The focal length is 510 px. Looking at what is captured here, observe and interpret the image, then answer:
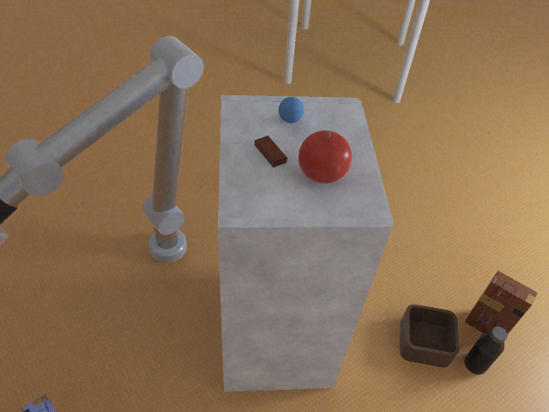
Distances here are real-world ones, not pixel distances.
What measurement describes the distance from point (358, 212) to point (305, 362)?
16.03 inches

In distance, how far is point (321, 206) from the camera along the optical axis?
2.269 ft

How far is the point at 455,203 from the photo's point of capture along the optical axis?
144.4cm

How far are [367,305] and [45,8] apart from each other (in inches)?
66.60

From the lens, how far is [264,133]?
78.4 cm

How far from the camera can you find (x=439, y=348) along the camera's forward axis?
3.742 ft

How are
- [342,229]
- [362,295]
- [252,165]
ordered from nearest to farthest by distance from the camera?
1. [342,229]
2. [252,165]
3. [362,295]

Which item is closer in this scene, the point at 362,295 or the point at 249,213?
the point at 249,213

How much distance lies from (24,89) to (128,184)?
568mm

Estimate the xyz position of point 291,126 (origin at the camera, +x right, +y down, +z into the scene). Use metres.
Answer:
(0.026, -0.123, 0.799)

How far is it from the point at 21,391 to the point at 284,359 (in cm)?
53.4

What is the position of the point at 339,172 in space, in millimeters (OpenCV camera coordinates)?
(87, -44, 684)

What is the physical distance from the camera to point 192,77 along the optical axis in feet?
3.07

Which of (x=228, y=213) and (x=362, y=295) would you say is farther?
(x=362, y=295)

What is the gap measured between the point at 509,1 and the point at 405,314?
1.82 m

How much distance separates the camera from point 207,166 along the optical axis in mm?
1484

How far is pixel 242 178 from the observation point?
0.72m

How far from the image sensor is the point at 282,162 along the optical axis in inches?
29.05

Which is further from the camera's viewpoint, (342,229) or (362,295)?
(362,295)

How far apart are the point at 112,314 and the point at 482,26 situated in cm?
186.3

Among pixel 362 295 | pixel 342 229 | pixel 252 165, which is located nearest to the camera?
pixel 342 229

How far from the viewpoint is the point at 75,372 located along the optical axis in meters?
1.06

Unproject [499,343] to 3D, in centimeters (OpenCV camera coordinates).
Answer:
(45.3, 27.7, 102.4)
